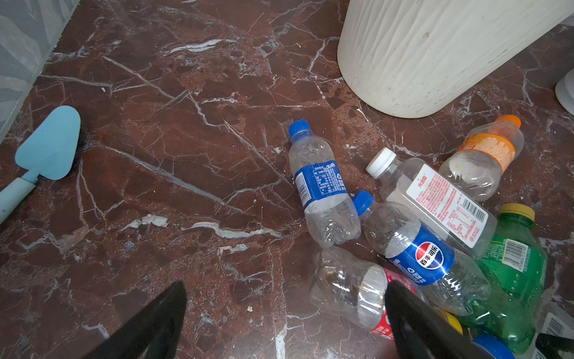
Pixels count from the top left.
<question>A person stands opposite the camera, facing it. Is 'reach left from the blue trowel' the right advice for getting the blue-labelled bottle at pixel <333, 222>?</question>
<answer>Yes</answer>
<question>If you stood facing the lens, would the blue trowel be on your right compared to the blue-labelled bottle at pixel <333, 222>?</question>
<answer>Yes</answer>
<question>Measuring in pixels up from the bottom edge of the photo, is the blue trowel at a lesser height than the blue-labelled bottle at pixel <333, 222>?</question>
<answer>No</answer>
